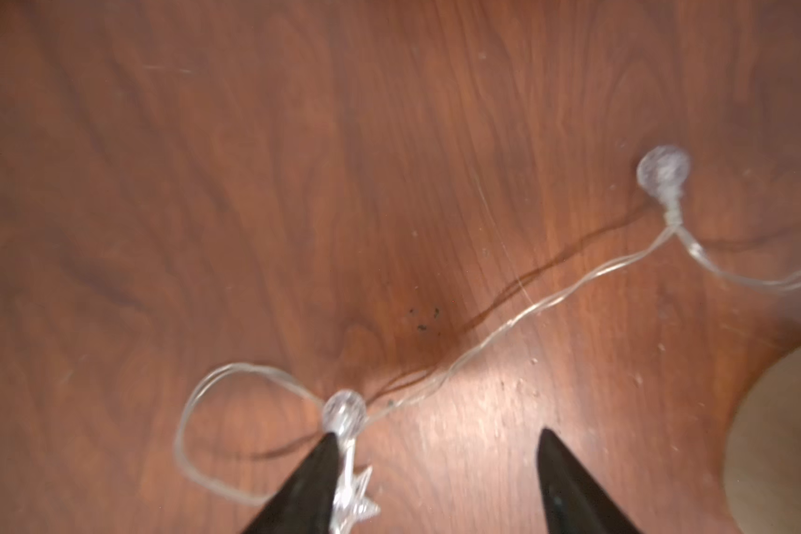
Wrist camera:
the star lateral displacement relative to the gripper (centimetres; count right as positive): -3.8
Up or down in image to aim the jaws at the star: down
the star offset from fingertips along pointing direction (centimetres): 1.4
